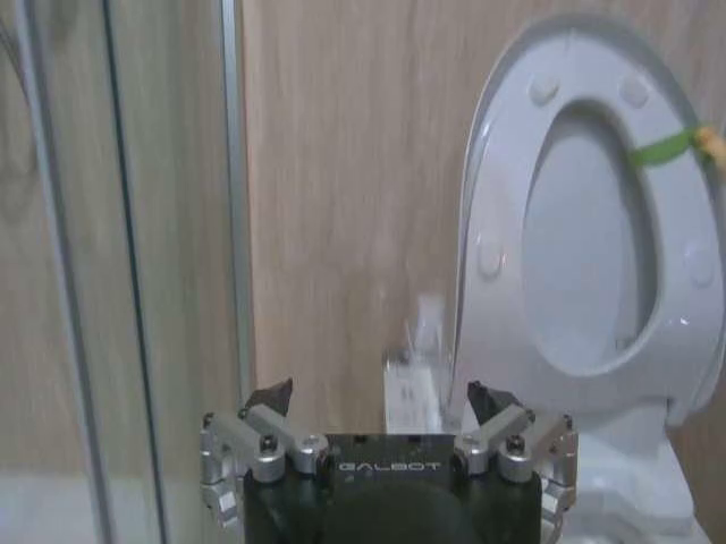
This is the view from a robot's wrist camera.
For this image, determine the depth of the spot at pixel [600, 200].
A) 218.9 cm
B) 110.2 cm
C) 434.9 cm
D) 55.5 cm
D
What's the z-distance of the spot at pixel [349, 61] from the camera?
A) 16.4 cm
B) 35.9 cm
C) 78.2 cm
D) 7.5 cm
C
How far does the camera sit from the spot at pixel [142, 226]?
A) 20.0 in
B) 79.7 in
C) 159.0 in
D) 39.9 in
A
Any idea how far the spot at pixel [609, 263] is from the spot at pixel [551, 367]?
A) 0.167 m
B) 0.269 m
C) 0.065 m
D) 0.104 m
A
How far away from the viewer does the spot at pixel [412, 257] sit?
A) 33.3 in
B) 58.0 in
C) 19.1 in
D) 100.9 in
A
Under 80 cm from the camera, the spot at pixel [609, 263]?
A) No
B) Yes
B
